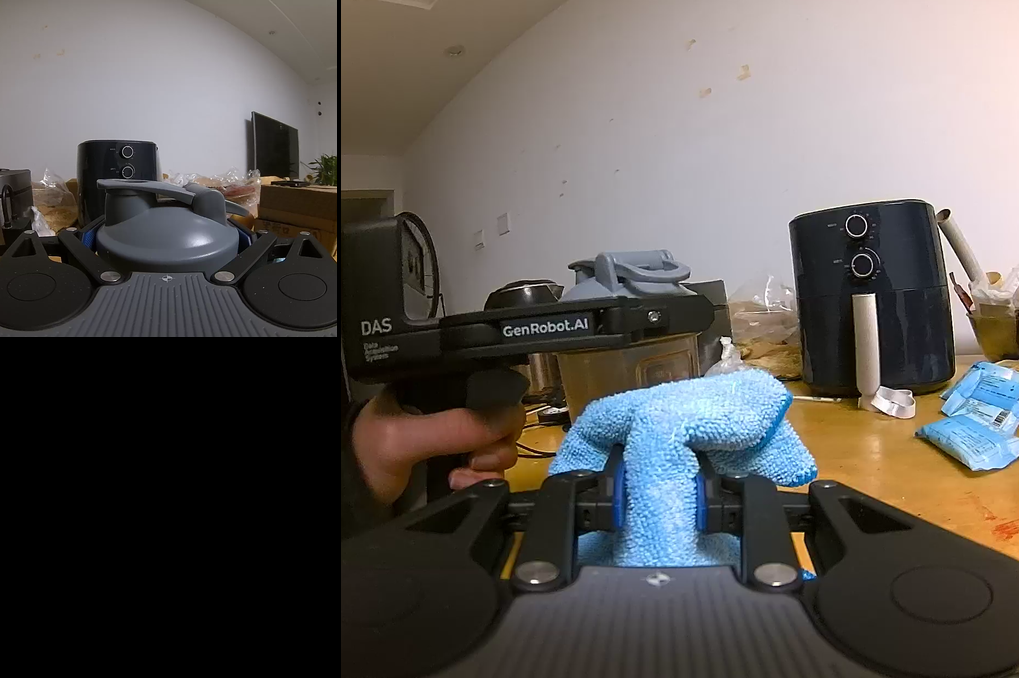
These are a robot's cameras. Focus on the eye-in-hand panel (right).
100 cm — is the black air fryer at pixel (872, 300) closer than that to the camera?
yes

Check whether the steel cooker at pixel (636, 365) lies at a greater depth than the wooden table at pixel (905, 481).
no

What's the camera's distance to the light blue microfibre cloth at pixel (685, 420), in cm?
11.2 cm or so.

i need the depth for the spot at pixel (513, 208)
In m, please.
About 1.586 m from the camera.

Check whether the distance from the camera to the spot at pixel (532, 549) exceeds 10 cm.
no

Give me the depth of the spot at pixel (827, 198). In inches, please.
Roughly 37.1 in.

